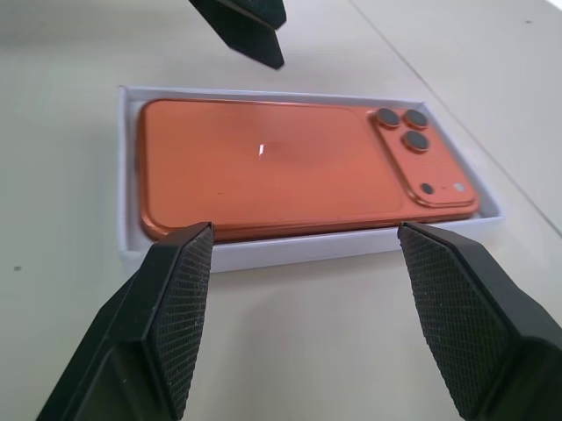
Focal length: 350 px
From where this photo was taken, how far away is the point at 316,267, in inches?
6.1 inches.
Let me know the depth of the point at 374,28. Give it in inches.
13.0 inches.
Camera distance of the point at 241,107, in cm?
17.9 centimeters.
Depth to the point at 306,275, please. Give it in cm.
15.0 centimeters.
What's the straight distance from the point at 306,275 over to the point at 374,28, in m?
0.283 meters.
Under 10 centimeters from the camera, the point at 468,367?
Yes.
